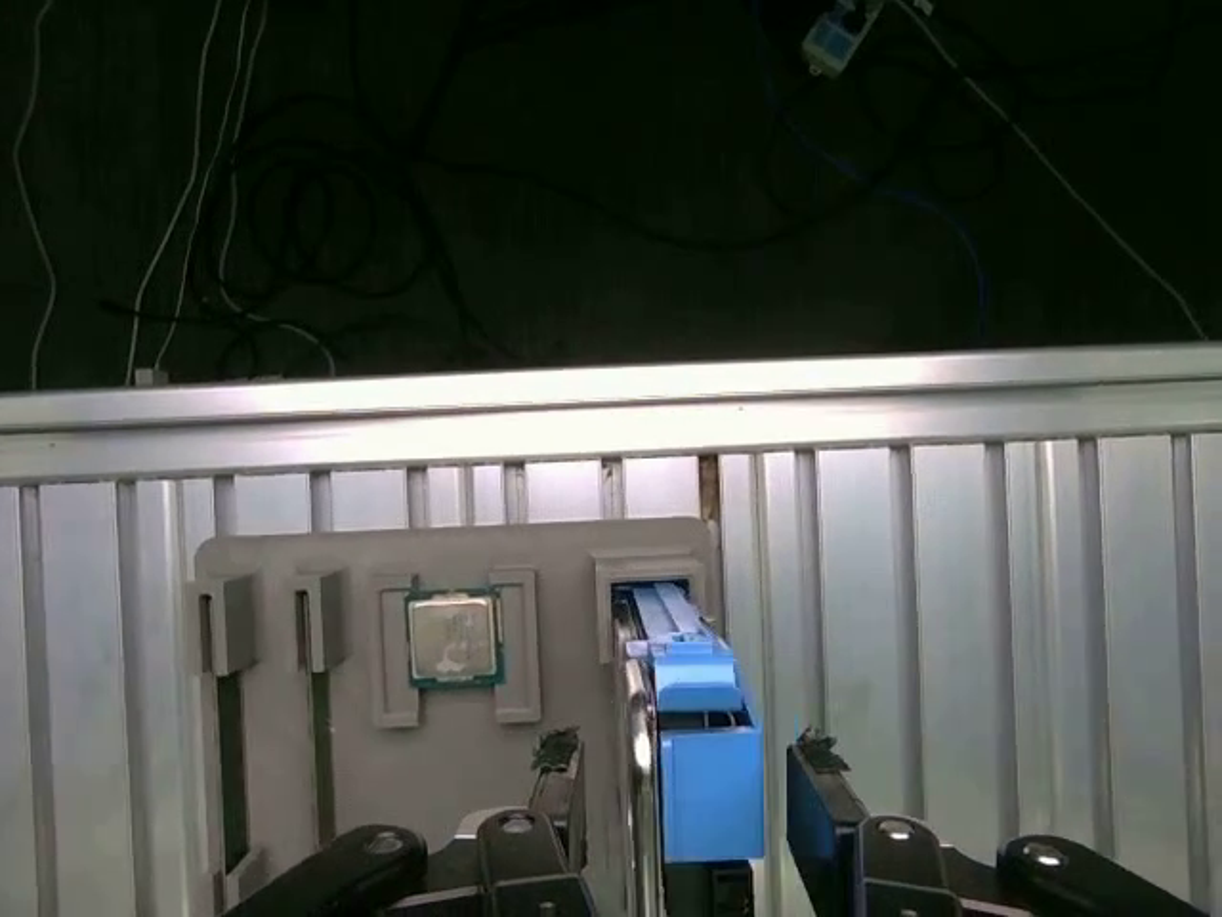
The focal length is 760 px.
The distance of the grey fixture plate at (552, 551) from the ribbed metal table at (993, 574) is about 18 centimeters.
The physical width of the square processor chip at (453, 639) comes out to 4 centimeters.
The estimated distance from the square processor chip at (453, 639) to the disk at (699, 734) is 16 centimeters.
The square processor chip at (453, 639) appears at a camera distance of 29 centimeters.
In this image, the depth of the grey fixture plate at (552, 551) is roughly 30 centimeters.
